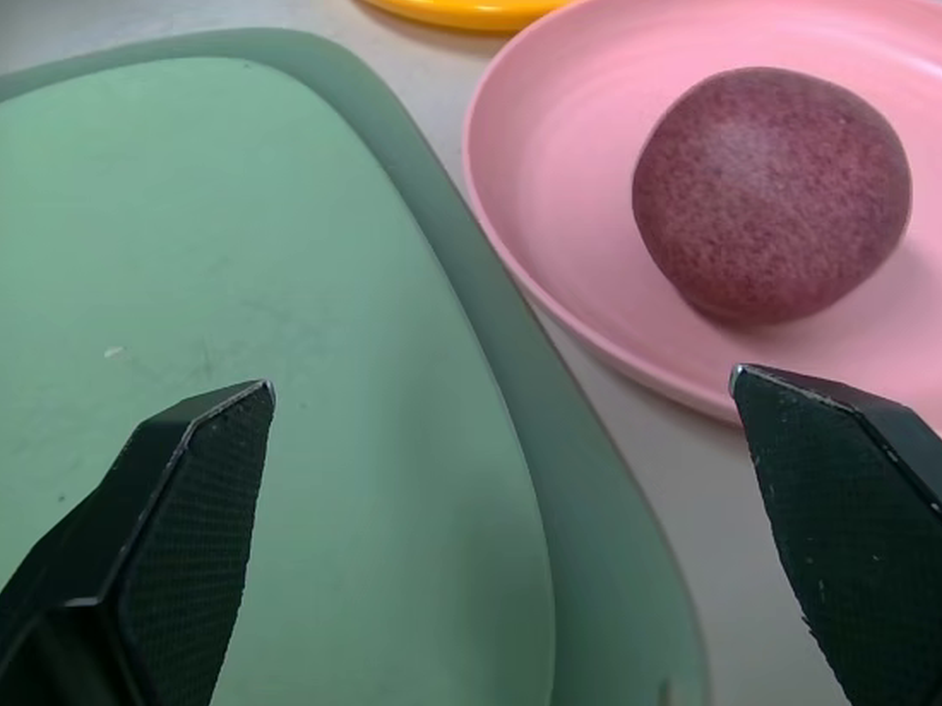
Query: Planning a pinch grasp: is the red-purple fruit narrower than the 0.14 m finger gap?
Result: yes
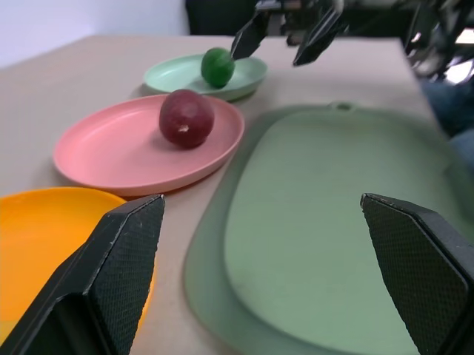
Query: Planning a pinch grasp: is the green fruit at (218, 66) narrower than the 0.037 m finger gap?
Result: no
